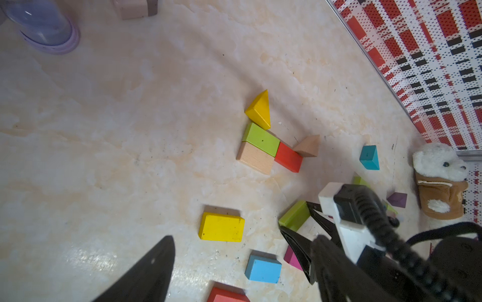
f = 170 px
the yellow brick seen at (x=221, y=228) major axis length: 6.3 cm
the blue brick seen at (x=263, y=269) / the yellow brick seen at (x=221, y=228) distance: 9.9 cm
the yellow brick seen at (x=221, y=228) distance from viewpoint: 23.1 cm
